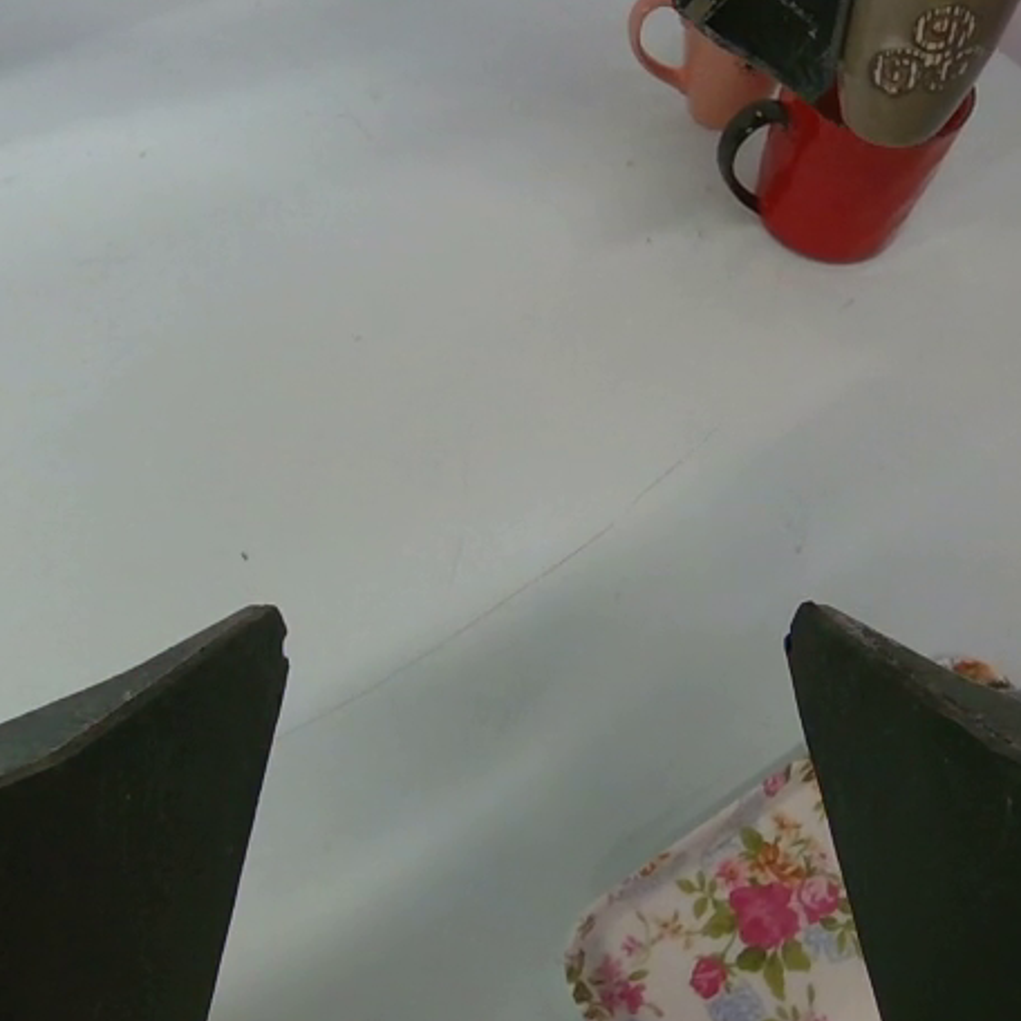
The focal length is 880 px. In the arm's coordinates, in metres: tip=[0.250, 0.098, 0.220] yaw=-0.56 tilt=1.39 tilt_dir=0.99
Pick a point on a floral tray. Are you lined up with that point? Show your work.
Floral tray: pixel (724, 952)
Going straight down, the gripper lands at: (500, 836)
Error right in the image: about 0.081 m
Error up in the image: about -0.041 m
Image right, in the arm's axes = (cos(yaw), sin(yaw)) = (cos(-0.56), sin(-0.56)) = (0.847, -0.531)
Image up, in the arm's axes = (-sin(yaw), cos(yaw)) = (0.531, 0.847)
Move = error right * image right + error up * image up = 0.081 * (0.847, -0.531) + (-0.041) * (0.531, 0.847) = (0.047, -0.078) m
Target = tip + move = (0.250, 0.098) + (0.047, -0.078) = (0.297, 0.020) m
Distance to move = sqrt(0.047^2 + (-0.078)^2) = 0.091 m
Lined up (within 0.02 m)? 0.091 >= 0.02, so no
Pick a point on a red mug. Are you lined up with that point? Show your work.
Red mug: pixel (834, 198)
Going straight down, the gripper lands at: (500, 836)
Error right in the image: about 0.157 m
Error up in the image: about 0.290 m
Image right, in the arm's axes = (cos(yaw), sin(yaw)) = (cos(-0.56), sin(-0.56)) = (0.847, -0.531)
Image up, in the arm's axes = (-sin(yaw), cos(yaw)) = (0.531, 0.847)
Move = error right * image right + error up * image up = 0.157 * (0.847, -0.531) + 0.290 * (0.531, 0.847) = (0.287, 0.162) m
Target = tip + move = (0.250, 0.098) + (0.287, 0.162) = (0.537, 0.260) m
Distance to move = sqrt(0.287^2 + 0.162^2) = 0.330 m
Lined up (within 0.02 m)? 0.330 >= 0.02, so no
